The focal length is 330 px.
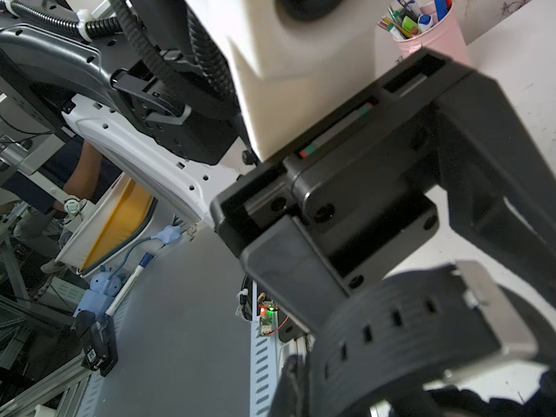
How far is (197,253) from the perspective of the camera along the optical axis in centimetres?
72.3

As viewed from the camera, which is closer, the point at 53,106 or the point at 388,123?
the point at 388,123

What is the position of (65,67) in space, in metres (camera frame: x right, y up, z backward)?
(-0.171, 0.109, -0.285)

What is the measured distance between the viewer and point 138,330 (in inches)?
26.98

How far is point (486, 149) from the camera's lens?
0.10 metres

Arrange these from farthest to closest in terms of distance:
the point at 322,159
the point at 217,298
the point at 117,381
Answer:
the point at 117,381
the point at 217,298
the point at 322,159

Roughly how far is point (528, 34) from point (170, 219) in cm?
80.8

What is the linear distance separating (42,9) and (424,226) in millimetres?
319

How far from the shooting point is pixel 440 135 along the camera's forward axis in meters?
0.11

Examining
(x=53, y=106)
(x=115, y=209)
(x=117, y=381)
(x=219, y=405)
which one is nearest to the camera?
(x=53, y=106)

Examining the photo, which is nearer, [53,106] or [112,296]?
[53,106]

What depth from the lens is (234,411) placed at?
41.8 centimetres

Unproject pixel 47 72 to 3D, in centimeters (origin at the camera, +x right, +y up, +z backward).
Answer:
(-20.3, 11.5, -31.4)

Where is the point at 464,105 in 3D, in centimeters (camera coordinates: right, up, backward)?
(6.2, 3.2, -10.2)

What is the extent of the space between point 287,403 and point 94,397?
27.53 inches

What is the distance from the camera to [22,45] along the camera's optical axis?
293 mm

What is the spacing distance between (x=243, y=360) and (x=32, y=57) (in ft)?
1.25

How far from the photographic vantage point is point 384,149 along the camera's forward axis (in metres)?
0.11

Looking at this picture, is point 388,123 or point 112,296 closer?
point 388,123

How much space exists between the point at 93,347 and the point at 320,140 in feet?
2.33

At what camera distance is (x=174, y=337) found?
591 mm

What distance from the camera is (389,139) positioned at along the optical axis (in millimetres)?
105

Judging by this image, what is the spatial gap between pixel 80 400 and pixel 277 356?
1.491ft
